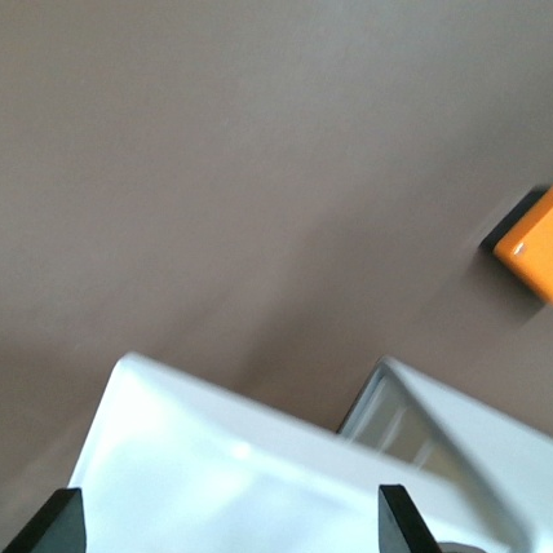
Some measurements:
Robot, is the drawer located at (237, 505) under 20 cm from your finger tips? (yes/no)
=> Yes
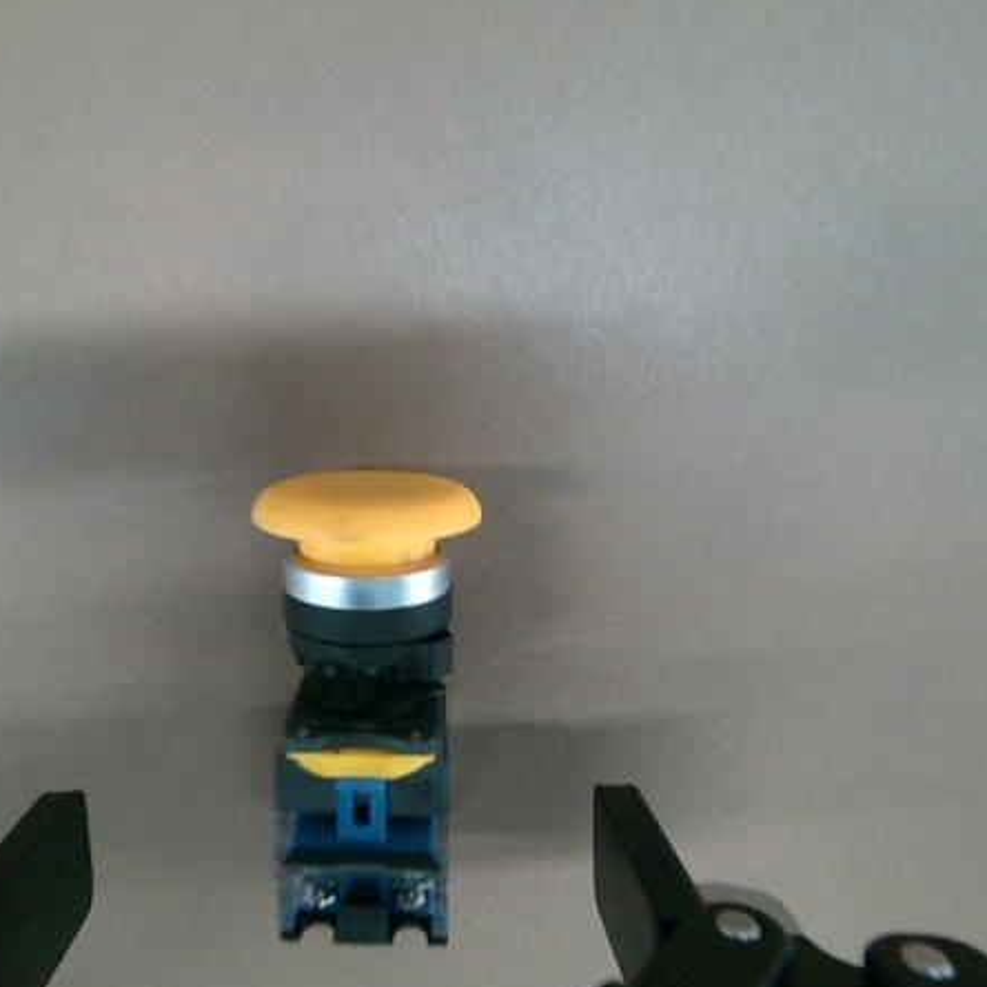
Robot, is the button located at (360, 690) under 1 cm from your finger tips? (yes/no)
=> No
